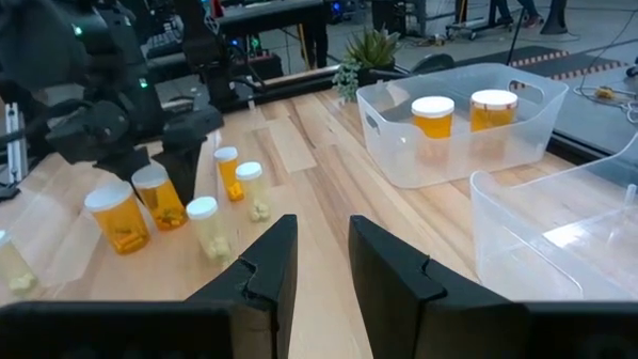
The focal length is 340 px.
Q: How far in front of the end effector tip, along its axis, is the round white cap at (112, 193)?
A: 0.212 m.
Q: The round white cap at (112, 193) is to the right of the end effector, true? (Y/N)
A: N.
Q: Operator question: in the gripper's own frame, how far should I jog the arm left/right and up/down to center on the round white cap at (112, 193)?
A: Left: 0.192 m, down: 0.088 m.
